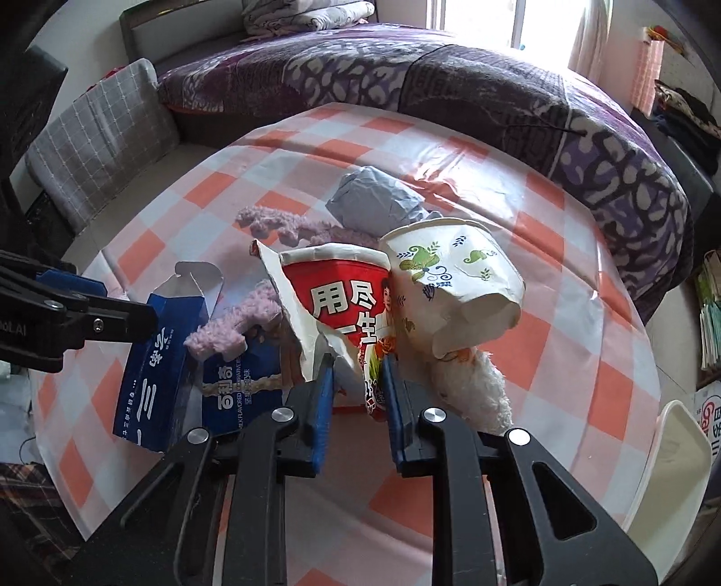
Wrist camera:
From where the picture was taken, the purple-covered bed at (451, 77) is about 0.309 m away.
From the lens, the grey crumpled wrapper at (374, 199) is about 0.187 m away.
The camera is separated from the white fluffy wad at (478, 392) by 0.115 m.
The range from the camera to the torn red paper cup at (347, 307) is 0.116 m.
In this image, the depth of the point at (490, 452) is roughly 0.063 m.
